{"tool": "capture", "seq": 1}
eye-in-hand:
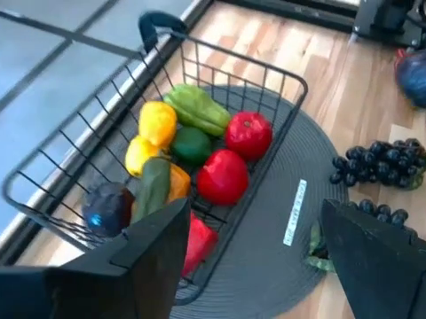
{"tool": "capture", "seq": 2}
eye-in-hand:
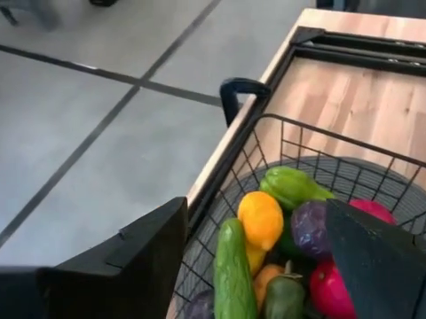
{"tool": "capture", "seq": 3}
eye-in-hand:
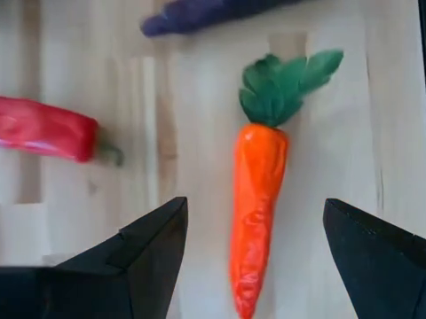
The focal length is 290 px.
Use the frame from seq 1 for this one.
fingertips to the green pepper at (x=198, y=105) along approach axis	30.8 centimetres.
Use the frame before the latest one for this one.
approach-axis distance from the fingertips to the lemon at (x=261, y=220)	18.2 centimetres.
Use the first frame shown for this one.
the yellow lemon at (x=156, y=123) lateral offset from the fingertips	11.0 centimetres left.
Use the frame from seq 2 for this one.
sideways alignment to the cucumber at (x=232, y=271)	1.3 centimetres left.
